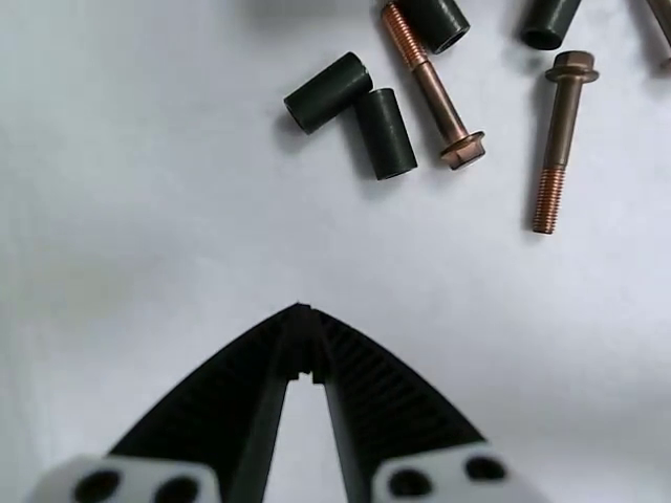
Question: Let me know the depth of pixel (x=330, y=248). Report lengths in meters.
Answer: ~0.205 meters

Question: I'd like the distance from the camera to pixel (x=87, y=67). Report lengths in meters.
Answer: ~0.202 meters

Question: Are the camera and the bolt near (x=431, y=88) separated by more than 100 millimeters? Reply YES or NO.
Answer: YES

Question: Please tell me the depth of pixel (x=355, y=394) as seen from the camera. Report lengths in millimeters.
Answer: ~98 millimeters

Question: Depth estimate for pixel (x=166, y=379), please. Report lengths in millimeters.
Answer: ~205 millimeters

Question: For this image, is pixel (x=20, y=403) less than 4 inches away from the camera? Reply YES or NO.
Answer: NO

